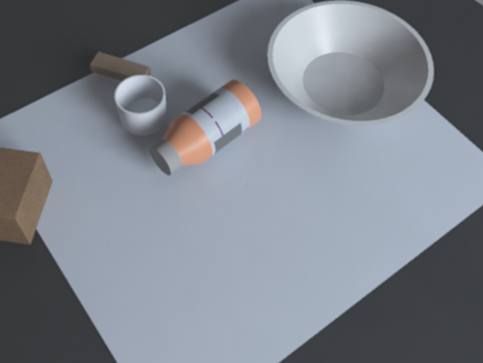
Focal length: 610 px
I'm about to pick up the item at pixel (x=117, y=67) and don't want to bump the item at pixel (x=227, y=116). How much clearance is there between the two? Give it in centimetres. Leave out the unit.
6.9
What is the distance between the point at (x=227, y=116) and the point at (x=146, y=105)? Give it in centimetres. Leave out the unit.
9.5
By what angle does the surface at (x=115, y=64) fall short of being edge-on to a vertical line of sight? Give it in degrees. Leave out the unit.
90
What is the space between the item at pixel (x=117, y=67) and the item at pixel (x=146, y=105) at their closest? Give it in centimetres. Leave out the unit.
1.5
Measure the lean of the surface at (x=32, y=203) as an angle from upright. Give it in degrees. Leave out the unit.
0
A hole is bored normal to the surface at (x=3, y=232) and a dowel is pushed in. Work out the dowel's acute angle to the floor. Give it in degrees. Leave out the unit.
0
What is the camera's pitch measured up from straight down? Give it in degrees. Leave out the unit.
30
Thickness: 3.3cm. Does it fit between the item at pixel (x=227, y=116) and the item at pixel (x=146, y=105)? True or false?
false
